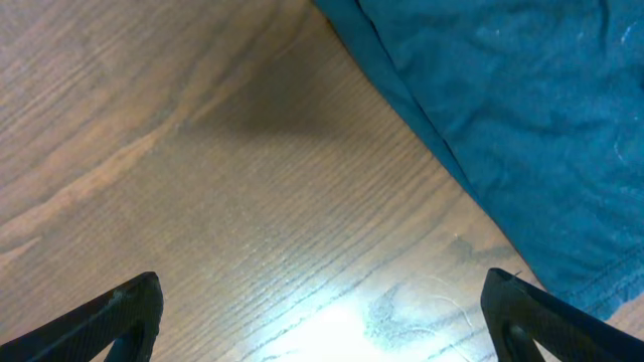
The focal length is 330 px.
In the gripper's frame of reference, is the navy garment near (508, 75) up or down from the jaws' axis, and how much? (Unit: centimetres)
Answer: Move 4.3 centimetres up.
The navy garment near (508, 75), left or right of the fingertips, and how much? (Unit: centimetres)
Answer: 13.3 centimetres right or so.
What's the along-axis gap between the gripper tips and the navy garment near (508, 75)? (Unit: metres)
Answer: 0.168 metres along the approach axis.
